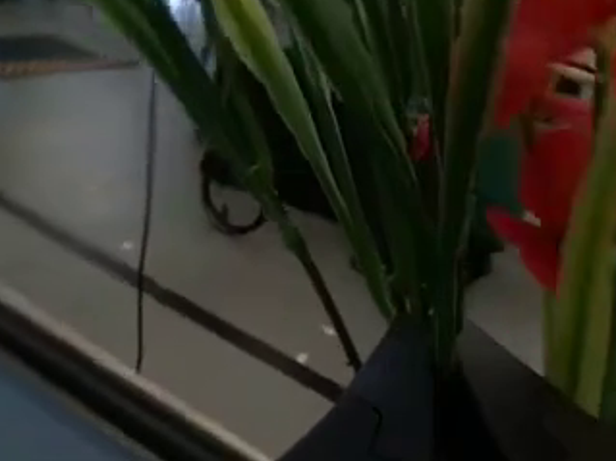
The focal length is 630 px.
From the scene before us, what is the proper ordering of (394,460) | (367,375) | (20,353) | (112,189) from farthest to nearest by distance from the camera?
(112,189) → (20,353) → (367,375) → (394,460)

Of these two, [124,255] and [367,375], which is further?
[124,255]

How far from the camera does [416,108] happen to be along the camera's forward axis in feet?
0.308

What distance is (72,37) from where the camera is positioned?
13.223 feet

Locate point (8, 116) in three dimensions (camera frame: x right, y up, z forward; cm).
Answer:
(-126.9, 48.7, 283.9)

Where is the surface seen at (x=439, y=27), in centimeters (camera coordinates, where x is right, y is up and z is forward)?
(1.9, 2.9, 8.9)

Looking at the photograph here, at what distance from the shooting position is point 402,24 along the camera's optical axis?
90 millimetres

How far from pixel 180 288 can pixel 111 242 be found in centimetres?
33.1

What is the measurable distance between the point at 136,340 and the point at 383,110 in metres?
1.748

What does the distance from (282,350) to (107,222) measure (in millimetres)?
839

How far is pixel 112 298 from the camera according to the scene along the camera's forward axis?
188.9 centimetres

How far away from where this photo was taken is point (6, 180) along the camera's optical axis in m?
2.368

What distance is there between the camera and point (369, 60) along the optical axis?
92 mm

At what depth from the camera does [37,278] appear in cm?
190.3

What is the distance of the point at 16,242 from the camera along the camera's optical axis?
2.041m

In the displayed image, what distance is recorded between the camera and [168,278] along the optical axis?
2.035m

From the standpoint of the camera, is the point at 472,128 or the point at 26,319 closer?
the point at 472,128

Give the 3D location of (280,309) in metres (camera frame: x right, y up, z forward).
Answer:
(-0.079, -0.249, 1.998)

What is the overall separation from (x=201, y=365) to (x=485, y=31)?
169.6 centimetres

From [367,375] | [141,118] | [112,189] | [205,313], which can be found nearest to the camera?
[367,375]

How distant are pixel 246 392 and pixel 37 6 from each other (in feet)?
12.363

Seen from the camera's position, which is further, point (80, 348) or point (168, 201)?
point (168, 201)

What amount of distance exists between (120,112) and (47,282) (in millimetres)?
1469
